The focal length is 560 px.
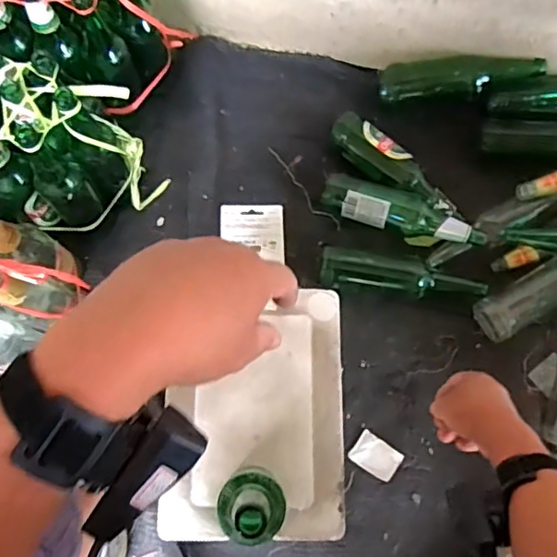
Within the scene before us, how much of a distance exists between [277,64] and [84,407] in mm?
876

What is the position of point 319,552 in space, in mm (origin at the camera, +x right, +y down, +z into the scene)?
(58, 389, 800)

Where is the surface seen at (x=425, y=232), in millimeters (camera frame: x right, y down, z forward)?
(230, -71, 881)

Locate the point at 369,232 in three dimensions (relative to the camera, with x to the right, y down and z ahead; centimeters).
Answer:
(14.9, -7.5, 92.5)

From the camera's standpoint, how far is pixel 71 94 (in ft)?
2.306

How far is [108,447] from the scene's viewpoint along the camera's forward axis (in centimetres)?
28.2

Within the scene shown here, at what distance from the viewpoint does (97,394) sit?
0.264m

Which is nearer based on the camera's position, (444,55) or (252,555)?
(252,555)

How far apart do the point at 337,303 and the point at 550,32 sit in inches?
21.02

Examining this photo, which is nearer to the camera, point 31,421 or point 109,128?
point 31,421

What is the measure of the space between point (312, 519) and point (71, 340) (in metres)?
0.516

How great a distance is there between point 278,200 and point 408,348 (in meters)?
0.320

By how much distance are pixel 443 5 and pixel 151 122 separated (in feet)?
1.637

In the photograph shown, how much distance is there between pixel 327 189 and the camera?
0.909m

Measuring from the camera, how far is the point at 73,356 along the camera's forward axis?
0.267m

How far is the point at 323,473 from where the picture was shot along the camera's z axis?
27.97 inches

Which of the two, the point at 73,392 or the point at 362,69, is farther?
the point at 362,69

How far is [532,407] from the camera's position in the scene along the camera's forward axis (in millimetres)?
871

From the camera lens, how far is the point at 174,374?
0.938ft

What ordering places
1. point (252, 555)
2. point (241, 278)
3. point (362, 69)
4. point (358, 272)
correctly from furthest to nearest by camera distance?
1. point (362, 69)
2. point (358, 272)
3. point (252, 555)
4. point (241, 278)

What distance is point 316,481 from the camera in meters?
0.708

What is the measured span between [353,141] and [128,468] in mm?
736

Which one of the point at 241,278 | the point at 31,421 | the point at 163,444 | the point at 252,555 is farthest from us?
the point at 252,555
